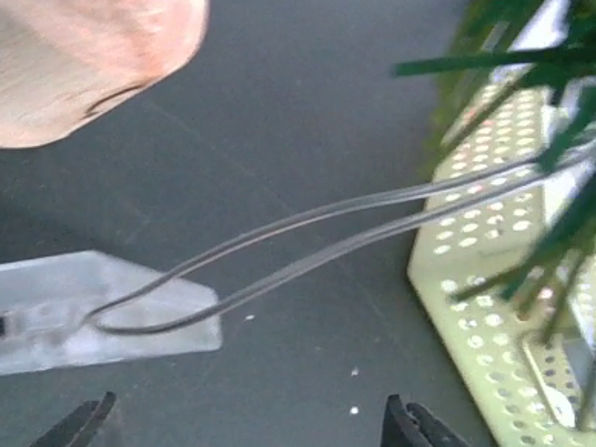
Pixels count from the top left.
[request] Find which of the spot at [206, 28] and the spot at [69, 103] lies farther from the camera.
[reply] the spot at [206, 28]
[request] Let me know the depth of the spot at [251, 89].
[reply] about 0.273 m
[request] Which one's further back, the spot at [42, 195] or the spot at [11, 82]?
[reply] the spot at [42, 195]
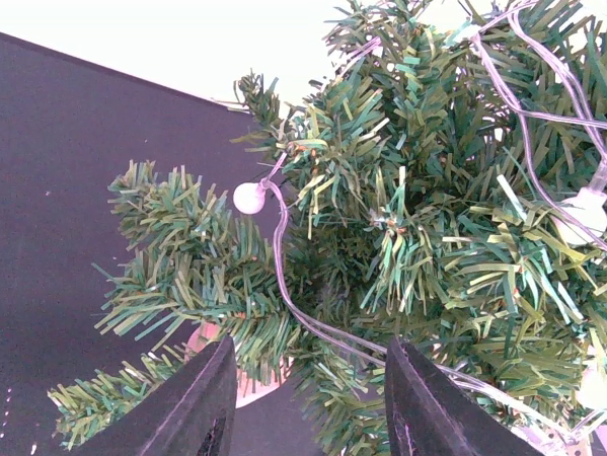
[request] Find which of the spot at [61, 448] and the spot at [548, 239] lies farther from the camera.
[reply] the spot at [61, 448]
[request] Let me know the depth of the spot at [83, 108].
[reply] about 0.428 m
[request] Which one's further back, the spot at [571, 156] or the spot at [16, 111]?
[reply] the spot at [16, 111]
